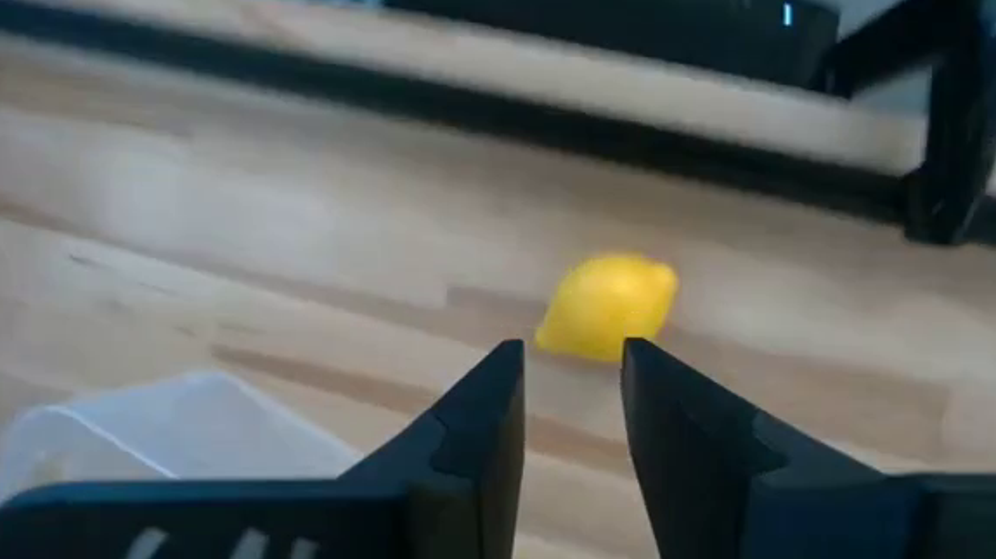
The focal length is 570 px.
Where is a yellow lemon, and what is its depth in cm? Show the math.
Position in the image: (614, 296)
Opposite edges: (557, 290), (661, 325)
Span in pixels = √((661 - 557)² + (325 - 290)²) = 110 px
Real span ≈ 4.5 cm
Depth = focal length × real span / span in pixels = 570 × 4.5 / 110 = 23.3 cm
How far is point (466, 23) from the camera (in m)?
0.257
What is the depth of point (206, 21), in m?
0.272
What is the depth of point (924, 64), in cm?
21.0
